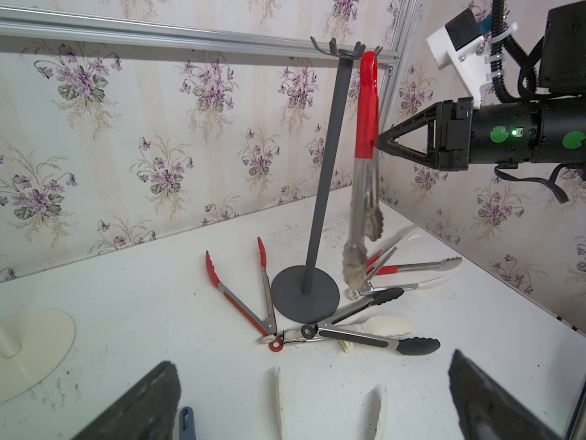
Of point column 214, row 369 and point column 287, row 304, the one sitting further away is point column 287, row 304.
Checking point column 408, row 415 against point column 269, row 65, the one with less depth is point column 408, row 415.
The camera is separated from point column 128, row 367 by 42.5 cm.
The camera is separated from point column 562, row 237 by 59.5 cm.
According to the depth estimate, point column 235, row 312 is 51.3 cm from the camera.
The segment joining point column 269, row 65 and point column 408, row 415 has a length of 69.4 cm.
